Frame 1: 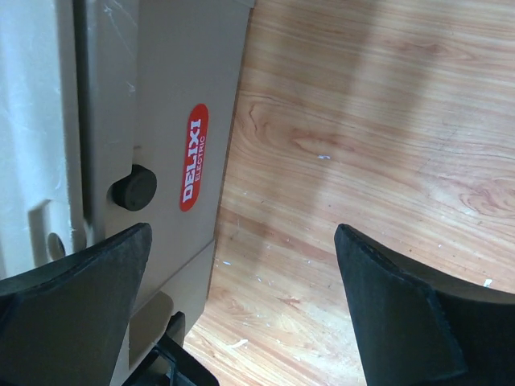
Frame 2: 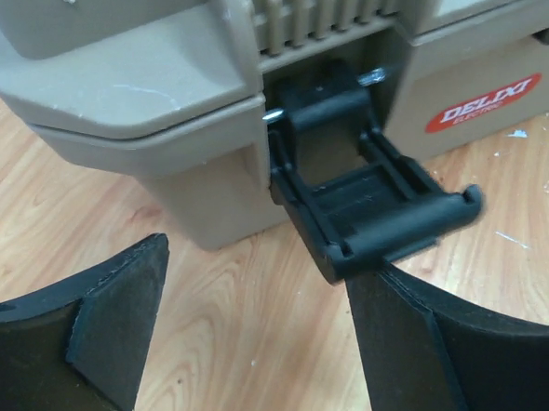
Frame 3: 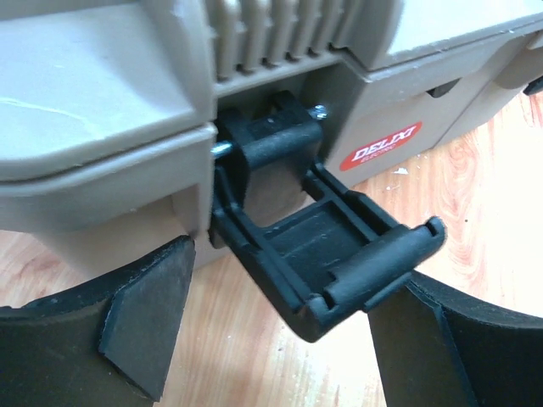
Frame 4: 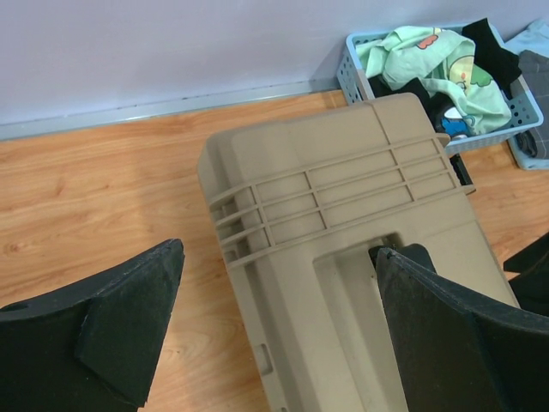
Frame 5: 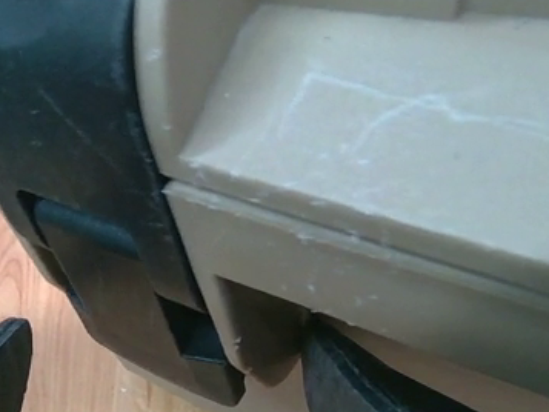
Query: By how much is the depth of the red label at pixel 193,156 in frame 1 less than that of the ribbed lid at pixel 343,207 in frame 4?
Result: 64 mm
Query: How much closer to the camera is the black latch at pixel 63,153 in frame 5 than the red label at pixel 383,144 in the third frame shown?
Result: 141 mm
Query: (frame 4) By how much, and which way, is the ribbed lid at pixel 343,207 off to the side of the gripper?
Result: Right by 51 mm
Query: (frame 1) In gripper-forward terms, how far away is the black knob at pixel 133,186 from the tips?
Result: Around 13 mm
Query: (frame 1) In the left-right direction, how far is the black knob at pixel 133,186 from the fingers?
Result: Left by 50 mm
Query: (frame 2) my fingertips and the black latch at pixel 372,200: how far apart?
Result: Around 51 mm
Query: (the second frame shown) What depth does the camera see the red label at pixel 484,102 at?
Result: Around 223 mm
